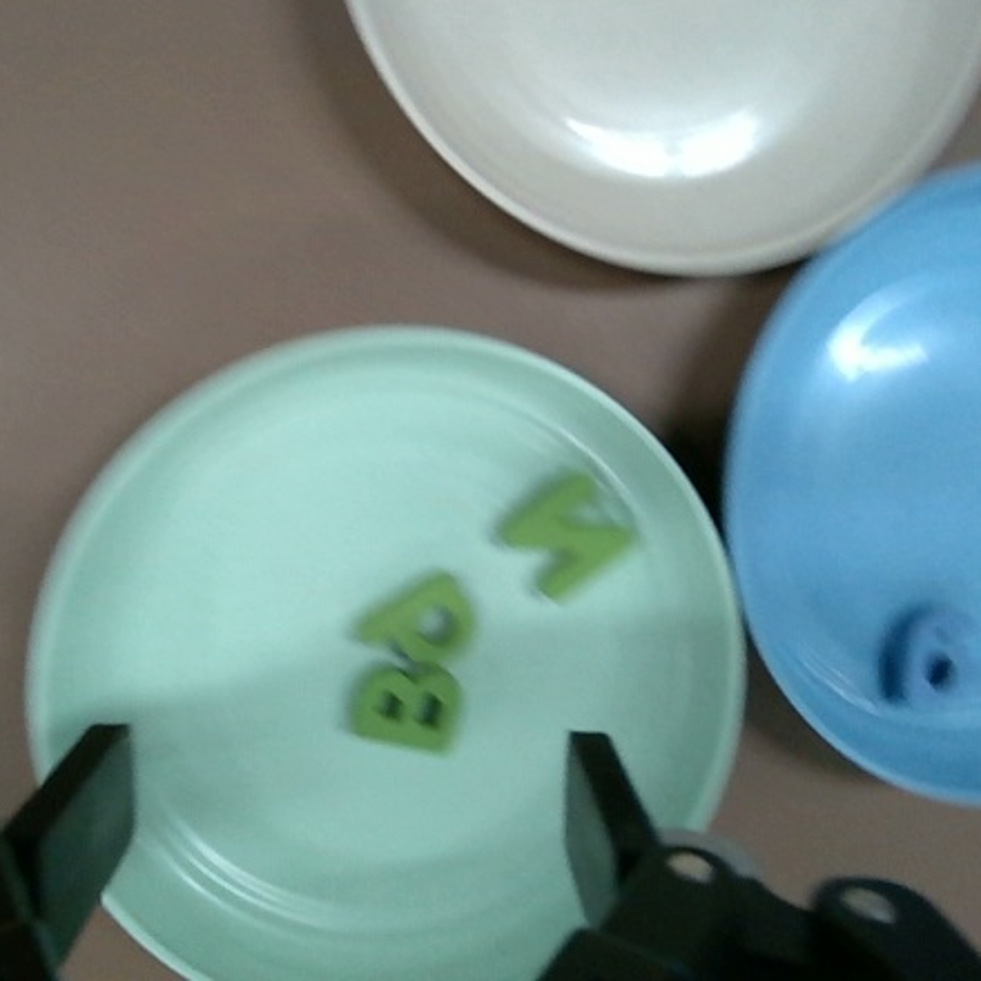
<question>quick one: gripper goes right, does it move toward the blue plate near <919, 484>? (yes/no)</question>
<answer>yes</answer>
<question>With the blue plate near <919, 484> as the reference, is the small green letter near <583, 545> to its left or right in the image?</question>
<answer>left</answer>
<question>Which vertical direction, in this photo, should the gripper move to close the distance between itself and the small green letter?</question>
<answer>up</answer>
